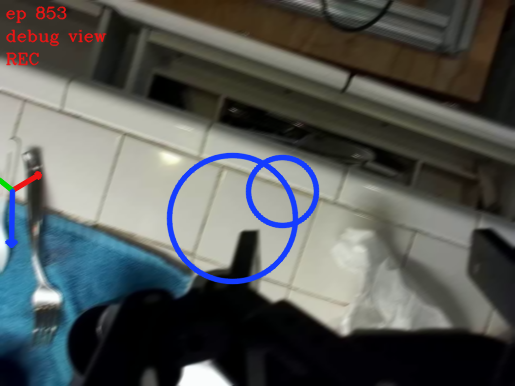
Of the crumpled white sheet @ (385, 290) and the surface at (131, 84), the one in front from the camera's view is the crumpled white sheet @ (385, 290).
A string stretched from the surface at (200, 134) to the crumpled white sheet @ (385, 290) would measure 26.0 cm.
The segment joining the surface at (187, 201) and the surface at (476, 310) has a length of 34.6 cm.
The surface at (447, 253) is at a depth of 42.2 cm.
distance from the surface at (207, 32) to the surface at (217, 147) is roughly 17.7 cm
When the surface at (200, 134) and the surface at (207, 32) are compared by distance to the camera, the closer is the surface at (200, 134).
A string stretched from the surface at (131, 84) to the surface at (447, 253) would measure 46.1 cm.
